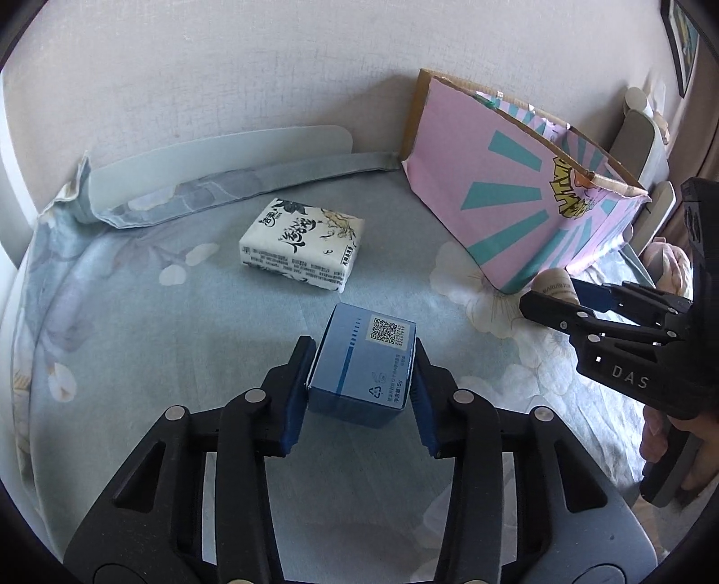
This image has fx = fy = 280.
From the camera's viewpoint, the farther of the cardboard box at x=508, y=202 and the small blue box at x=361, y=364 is the cardboard box.
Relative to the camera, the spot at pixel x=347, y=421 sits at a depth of 110 mm.
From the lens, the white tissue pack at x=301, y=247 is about 150 mm away.
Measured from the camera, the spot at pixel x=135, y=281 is 142 mm away.
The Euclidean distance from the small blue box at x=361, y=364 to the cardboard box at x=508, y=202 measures 141 mm.
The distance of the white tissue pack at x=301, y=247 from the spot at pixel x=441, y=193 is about 130 mm.
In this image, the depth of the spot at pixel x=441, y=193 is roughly 213 mm.
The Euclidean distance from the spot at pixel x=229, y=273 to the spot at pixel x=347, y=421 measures 112 mm.
